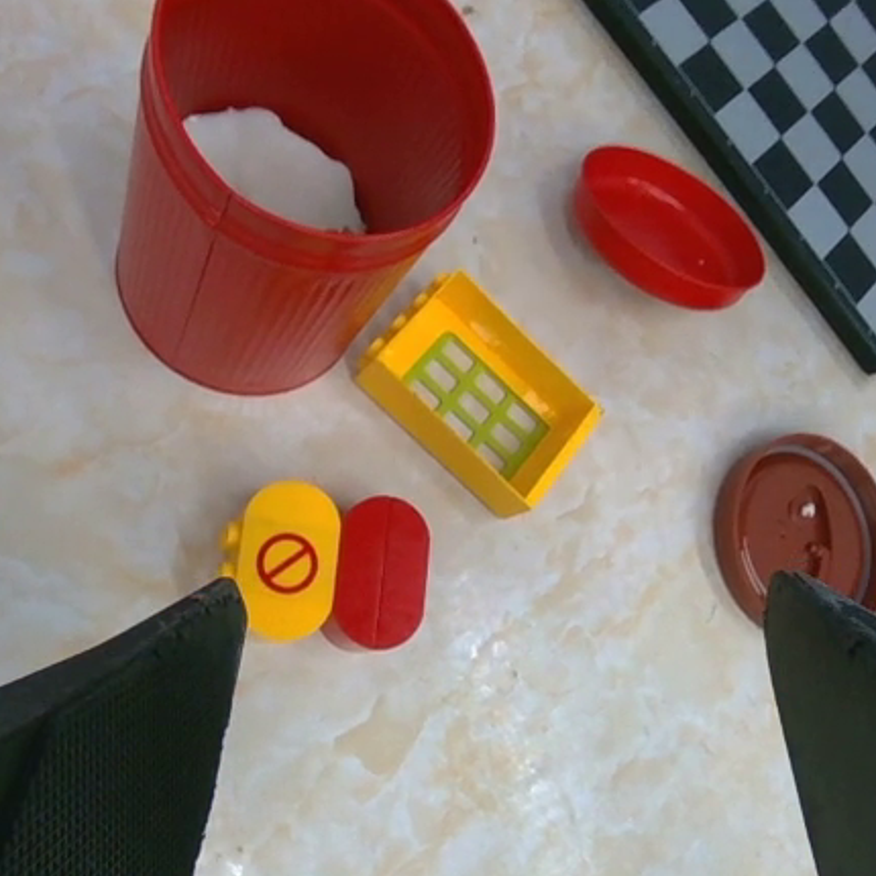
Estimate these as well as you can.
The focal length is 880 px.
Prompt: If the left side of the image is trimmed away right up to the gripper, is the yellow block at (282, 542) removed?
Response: Yes

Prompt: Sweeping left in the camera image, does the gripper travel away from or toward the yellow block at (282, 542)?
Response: Toward

